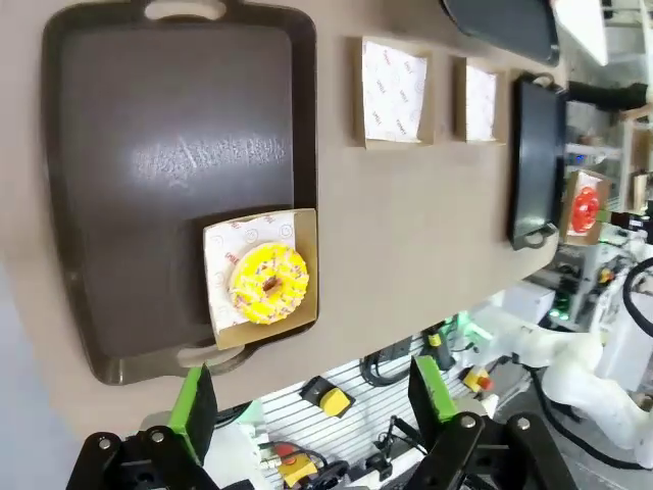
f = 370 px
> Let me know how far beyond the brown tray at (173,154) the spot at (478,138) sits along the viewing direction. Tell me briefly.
25.0 cm farther.
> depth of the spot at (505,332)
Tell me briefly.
About 91.9 cm.
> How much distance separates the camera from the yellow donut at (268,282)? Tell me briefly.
Estimated at 40.8 cm.
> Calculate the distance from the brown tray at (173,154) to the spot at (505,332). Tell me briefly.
Roughly 93.0 cm.
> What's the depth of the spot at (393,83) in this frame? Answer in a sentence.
It's roughly 47.4 cm from the lens.
